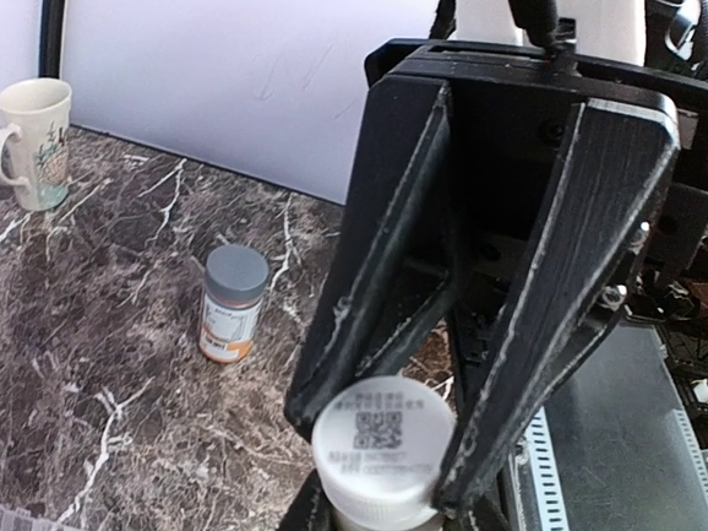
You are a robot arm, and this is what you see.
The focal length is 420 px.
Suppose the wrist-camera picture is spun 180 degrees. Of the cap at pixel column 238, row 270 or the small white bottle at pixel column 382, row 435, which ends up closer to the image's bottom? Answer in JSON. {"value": "the cap"}
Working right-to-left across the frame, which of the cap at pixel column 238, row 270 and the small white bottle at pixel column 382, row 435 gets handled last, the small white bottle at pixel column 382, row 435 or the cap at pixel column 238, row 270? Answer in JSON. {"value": "the cap"}
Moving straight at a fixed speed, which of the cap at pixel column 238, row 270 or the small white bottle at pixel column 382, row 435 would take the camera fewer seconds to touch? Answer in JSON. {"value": "the small white bottle"}
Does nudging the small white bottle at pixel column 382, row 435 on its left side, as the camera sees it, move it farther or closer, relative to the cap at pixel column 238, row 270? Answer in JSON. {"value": "farther"}
